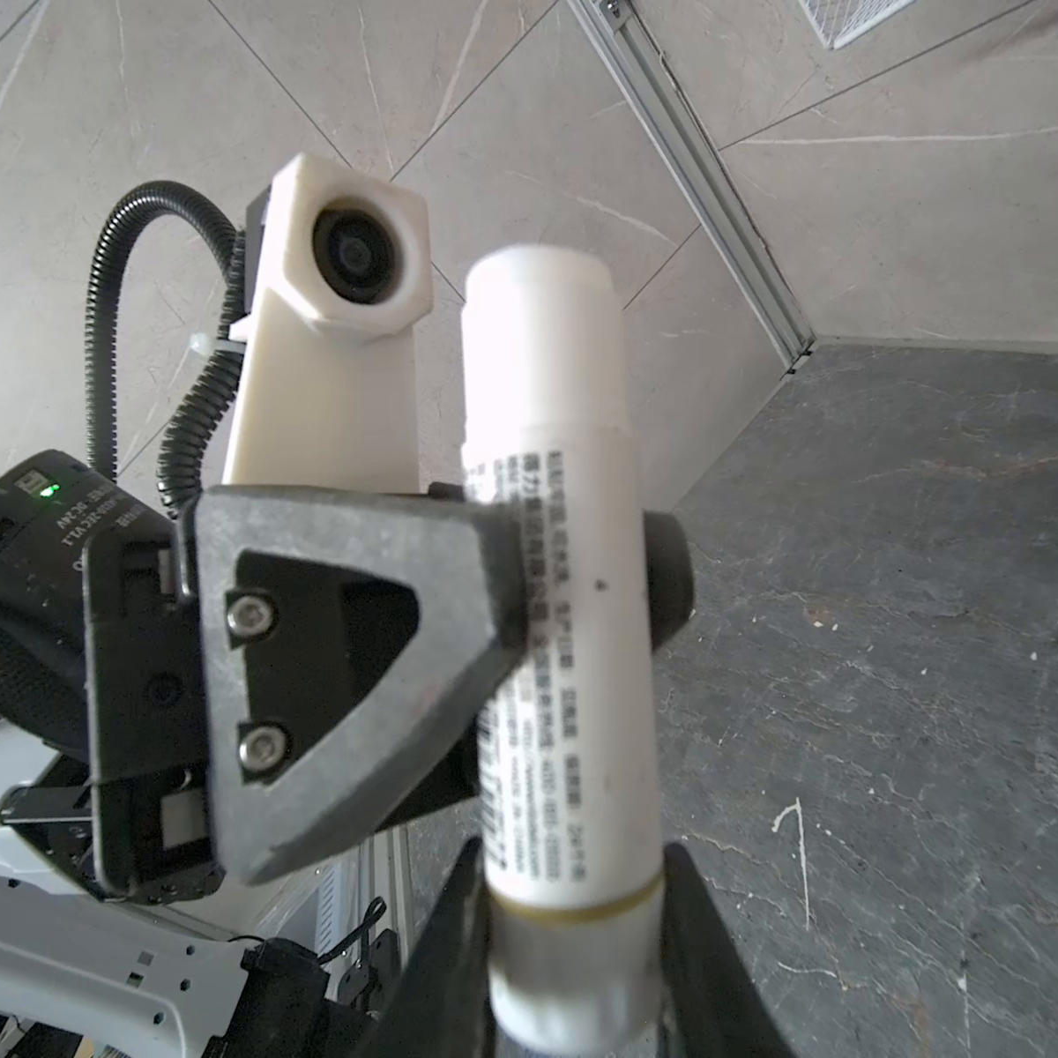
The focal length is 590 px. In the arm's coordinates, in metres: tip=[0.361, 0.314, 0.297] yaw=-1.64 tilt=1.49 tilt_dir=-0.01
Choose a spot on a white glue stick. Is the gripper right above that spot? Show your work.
White glue stick: pixel (550, 384)
Going straight down, the gripper lands at: (574, 867)
Offset right in the image ≈ 0.039 m, ignoring height (the point only appears left of the landing spot because of the viewpoint)
Offset up in the image ≈ 0.019 m
Image right, in the arm's axes = (cos(yaw), sin(yaw)) = (cos(-1.64), sin(-1.64)) = (-0.069, -0.998)
Image up, in the arm's axes = (-sin(yaw), cos(yaw)) = (0.998, -0.069)
Move = offset right × image right + offset up × image up = 0.039 × (-0.069, -0.998) + 0.019 × (0.998, -0.069) = (0.016, -0.040) m
Goal = tip + move = (0.361, 0.314) + (0.016, -0.040) = (0.377, 0.274) m
Distance to move = √(0.016² + (-0.040)²) = 0.043 m
Lined up (within 0.02 m)? 0.043 ≥ 0.02, so no
